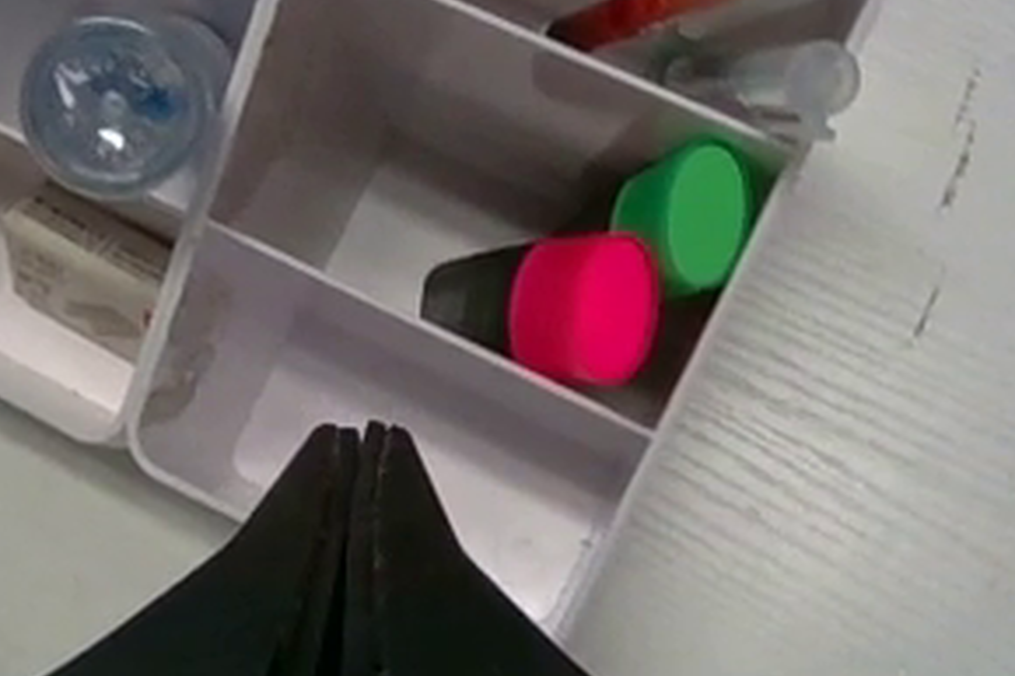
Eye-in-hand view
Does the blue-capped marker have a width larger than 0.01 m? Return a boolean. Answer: True
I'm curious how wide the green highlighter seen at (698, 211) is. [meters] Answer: 0.022 m.
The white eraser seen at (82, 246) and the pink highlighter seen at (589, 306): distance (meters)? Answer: 0.142 m.
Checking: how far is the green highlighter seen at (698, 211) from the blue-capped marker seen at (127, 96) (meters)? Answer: 0.098 m.
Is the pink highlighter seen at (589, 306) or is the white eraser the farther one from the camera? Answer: The white eraser.
